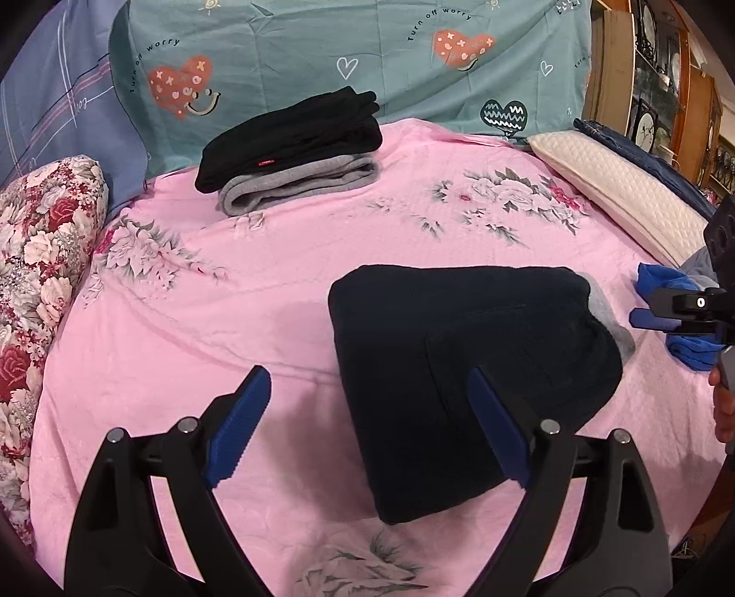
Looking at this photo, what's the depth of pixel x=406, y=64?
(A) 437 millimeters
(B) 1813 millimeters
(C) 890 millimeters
A
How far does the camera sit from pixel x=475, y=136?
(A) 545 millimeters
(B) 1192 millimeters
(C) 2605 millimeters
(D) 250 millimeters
A
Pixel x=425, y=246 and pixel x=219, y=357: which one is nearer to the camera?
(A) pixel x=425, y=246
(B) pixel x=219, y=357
B
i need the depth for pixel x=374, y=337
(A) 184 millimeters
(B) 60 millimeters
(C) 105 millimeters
A
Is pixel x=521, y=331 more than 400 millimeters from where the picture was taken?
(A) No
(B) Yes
A
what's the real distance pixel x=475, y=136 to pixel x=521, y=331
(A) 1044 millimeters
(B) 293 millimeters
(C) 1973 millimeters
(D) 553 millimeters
D
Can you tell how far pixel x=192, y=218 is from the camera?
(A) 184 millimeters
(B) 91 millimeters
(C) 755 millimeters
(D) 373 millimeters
D
